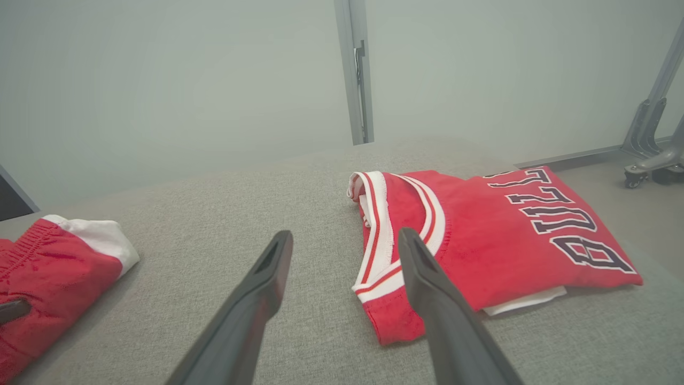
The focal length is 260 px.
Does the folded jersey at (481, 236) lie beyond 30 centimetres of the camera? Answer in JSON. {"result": false}
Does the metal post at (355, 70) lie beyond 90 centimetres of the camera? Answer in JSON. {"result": false}
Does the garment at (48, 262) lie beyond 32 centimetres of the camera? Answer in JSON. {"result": false}
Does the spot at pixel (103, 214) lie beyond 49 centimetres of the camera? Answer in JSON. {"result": false}
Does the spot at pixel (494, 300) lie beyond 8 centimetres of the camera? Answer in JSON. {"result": true}
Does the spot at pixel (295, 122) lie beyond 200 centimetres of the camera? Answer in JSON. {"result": false}
